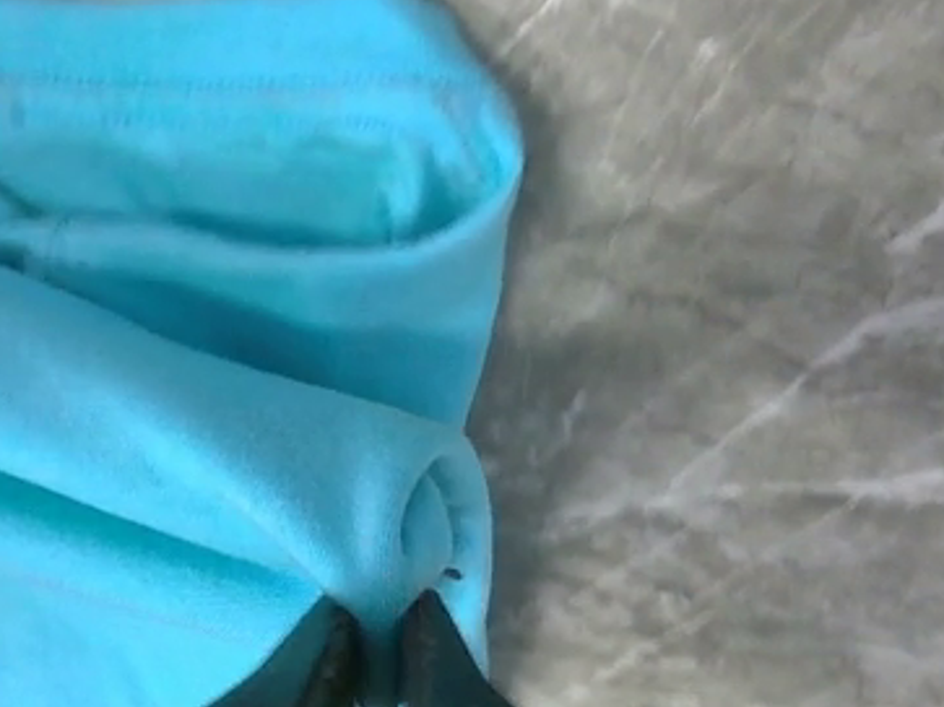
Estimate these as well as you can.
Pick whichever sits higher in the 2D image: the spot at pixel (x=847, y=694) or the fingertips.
The fingertips are higher in the 2D image.
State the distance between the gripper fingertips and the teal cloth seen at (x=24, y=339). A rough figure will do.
About 7 cm straight-line.
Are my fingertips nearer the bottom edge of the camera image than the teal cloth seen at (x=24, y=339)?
Yes.
